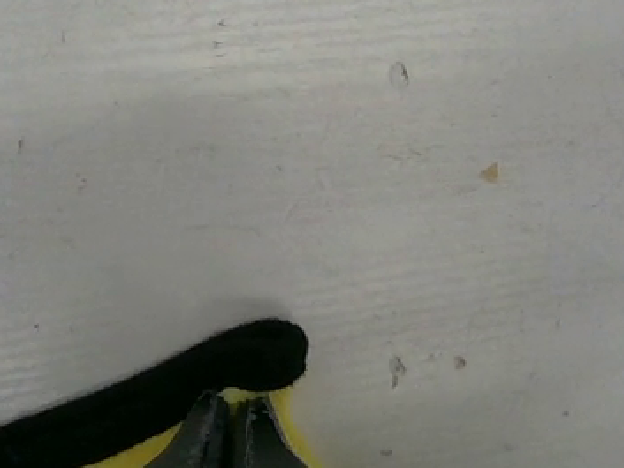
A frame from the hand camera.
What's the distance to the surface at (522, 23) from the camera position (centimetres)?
approximately 15.2 centimetres
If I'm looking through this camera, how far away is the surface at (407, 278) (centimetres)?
approximately 15.5 centimetres
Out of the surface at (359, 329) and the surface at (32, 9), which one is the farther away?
the surface at (359, 329)
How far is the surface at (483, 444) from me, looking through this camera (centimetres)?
approximately 16.5 centimetres
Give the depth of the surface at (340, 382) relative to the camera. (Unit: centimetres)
approximately 15.5 centimetres
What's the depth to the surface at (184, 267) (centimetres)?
approximately 14.5 centimetres
